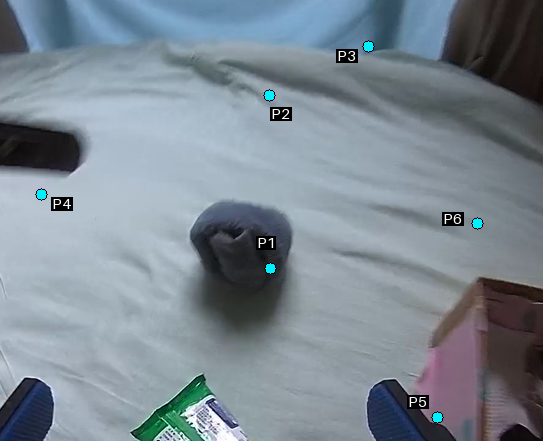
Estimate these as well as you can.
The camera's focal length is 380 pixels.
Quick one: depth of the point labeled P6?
41.8 centimeters
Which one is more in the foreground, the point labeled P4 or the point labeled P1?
The point labeled P1
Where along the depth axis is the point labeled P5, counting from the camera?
23.8 centimeters
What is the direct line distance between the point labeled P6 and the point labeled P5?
26.4 centimeters
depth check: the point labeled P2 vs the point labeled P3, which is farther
The point labeled P3
